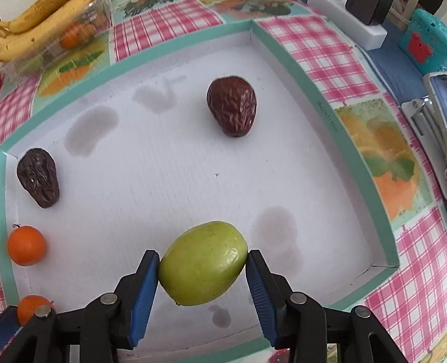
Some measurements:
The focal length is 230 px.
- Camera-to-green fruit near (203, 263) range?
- ~10 cm
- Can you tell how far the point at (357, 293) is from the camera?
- ~11 cm
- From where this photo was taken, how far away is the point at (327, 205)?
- ~15 cm
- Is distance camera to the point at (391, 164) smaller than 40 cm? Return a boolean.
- True
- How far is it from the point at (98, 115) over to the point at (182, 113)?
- ~8 cm
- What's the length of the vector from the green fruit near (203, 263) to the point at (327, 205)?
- ~10 cm
